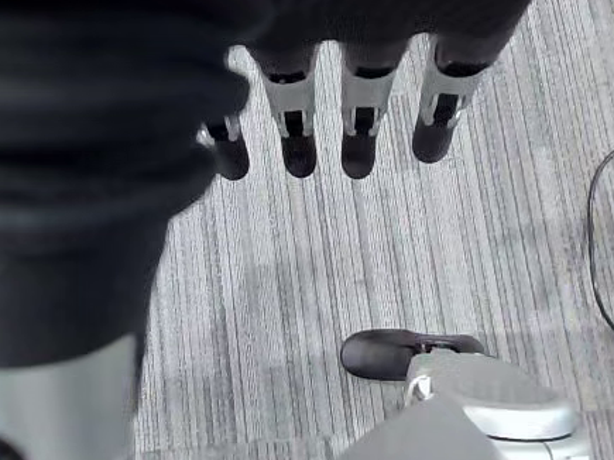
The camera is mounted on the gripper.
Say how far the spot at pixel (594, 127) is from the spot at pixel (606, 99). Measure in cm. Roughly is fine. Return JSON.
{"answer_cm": 4}

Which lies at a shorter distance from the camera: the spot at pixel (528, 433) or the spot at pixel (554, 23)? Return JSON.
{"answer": "spot at pixel (528, 433)"}

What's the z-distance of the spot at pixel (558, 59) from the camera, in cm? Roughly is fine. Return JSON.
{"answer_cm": 65}

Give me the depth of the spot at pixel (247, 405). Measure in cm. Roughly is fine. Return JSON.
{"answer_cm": 60}

